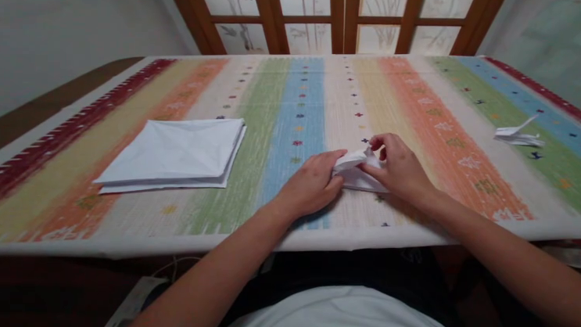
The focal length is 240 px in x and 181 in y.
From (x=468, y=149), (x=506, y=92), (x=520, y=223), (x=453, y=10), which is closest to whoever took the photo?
(x=520, y=223)

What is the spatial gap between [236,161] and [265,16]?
2.072m

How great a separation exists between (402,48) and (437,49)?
313 millimetres

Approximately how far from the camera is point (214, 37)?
2.219 m

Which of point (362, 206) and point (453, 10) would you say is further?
point (453, 10)

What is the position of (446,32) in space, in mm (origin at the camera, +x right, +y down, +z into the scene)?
(1347, -1517, 1732)

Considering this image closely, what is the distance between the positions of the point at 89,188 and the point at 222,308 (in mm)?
362

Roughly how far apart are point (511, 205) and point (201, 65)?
3.361 ft

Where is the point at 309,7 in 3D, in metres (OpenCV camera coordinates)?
(0.132, -1.679, 1.776)

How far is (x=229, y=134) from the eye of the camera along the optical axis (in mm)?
552

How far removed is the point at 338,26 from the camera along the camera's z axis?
188.6 centimetres

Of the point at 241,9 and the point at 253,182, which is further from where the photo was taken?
the point at 241,9

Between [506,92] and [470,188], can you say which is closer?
[470,188]

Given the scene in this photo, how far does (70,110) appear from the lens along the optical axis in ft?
2.437

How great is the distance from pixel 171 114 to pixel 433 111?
666mm

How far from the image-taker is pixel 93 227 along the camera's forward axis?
0.463m

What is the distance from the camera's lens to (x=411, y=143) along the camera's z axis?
19.15 inches

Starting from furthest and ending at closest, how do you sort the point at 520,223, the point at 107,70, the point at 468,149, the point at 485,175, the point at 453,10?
the point at 453,10 → the point at 107,70 → the point at 468,149 → the point at 485,175 → the point at 520,223

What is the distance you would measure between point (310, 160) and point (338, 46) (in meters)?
2.248

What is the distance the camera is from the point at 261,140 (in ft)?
1.809

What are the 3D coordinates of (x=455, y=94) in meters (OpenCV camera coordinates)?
(0.468, -0.256, 0.596)

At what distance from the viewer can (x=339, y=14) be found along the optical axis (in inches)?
70.74

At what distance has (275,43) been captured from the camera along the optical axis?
6.841 ft
